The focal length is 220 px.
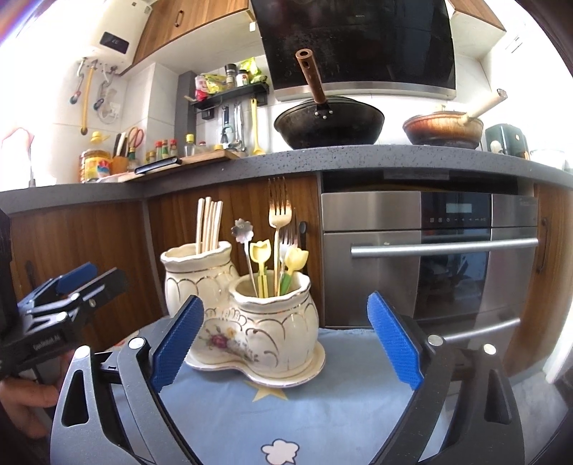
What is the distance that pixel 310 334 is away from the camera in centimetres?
19.6

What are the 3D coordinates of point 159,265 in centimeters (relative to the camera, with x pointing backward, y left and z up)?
(-55.4, 36.3, -8.3)

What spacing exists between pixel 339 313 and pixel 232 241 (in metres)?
0.282

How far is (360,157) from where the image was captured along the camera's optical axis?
358mm

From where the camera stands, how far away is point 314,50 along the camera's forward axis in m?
0.691

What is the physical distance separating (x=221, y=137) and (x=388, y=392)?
1.118 metres

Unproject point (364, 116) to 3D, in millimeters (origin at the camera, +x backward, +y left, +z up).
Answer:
(-521, -215, 334)

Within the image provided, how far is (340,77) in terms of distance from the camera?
0.767 meters

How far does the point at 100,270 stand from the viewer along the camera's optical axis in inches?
14.81

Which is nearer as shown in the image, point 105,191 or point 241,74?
point 105,191

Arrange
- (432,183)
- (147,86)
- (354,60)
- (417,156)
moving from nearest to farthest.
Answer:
1. (417,156)
2. (432,183)
3. (354,60)
4. (147,86)

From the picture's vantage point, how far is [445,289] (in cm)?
38.1

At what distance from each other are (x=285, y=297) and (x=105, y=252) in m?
0.482

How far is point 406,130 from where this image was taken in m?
0.636

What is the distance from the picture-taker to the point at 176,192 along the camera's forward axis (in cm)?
49.3

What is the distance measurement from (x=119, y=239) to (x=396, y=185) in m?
0.670

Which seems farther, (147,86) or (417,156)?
(147,86)

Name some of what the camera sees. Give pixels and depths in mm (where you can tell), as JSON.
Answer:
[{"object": "black wok", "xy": [330, 123], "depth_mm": 526}, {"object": "gold fork", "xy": [280, 215], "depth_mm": 258}, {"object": "dark worktop", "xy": [322, 161], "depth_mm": 376}, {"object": "steel oven", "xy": [430, 258]}, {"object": "brown pan", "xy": [442, 131], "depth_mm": 491}, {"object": "flower-topped spoon", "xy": [242, 229], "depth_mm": 258}]
